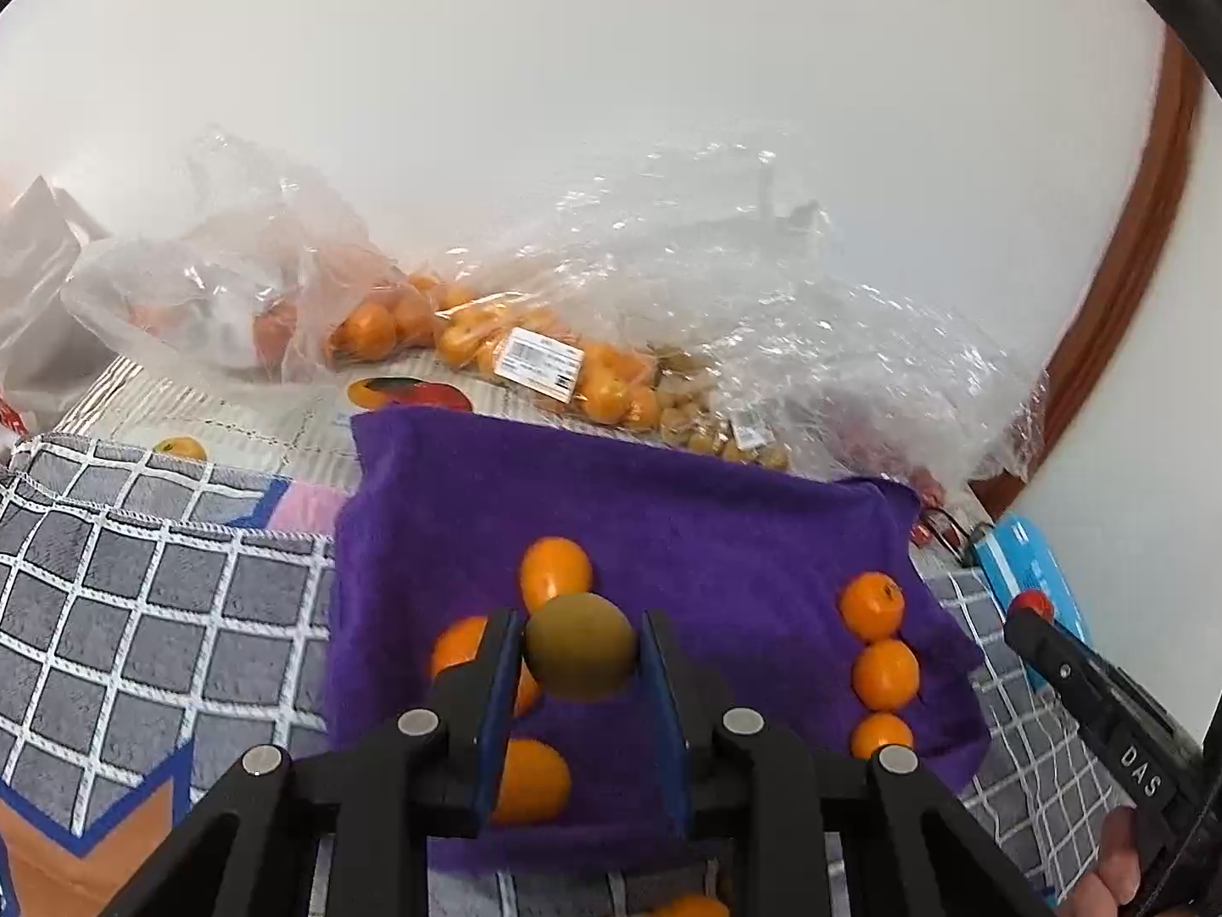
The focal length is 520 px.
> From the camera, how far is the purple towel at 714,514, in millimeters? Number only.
319
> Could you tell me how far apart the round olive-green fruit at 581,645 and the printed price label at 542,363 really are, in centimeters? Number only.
26.5
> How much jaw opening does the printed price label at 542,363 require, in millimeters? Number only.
38
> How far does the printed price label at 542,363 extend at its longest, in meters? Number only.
0.056
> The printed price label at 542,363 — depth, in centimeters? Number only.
34.7
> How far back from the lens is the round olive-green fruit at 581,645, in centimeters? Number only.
11.3
